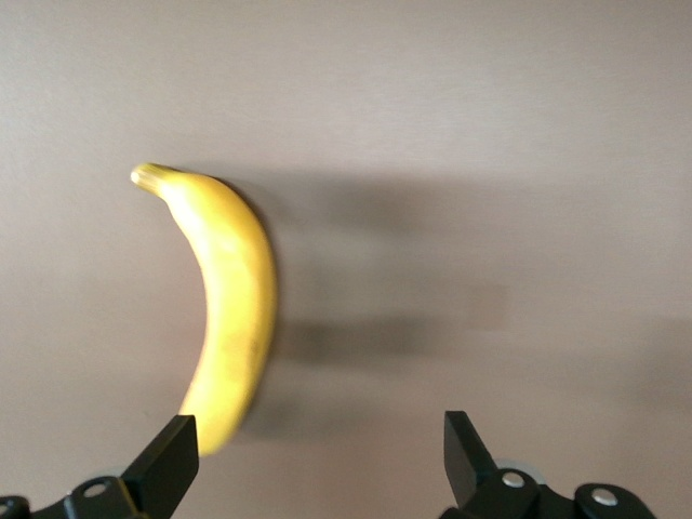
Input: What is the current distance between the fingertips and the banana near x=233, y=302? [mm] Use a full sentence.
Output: The gap from the gripper tips to the banana near x=233, y=302 is around 98 mm.
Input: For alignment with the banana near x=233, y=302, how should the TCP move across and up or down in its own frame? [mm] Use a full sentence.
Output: In the gripper frame, pointing the fingers straight at the banana near x=233, y=302 calls for a shift of 55 mm to the left and 35 mm up.
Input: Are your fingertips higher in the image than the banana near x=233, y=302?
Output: No.
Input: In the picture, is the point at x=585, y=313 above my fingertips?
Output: Yes.
